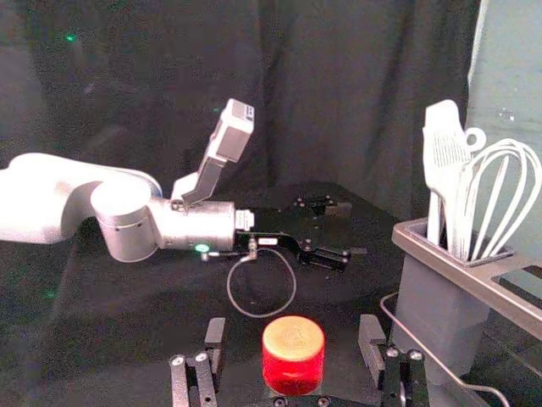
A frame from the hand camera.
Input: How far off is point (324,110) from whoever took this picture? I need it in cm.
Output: Estimated at 80.2 cm.
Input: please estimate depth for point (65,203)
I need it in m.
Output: Depth: 0.346 m.
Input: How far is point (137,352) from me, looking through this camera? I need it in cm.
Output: Point (137,352) sits about 36.0 cm away.
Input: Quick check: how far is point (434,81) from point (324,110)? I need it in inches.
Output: About 10.4 in.
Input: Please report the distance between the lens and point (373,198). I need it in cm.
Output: Close to 91.6 cm.
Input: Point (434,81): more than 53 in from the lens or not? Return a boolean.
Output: false
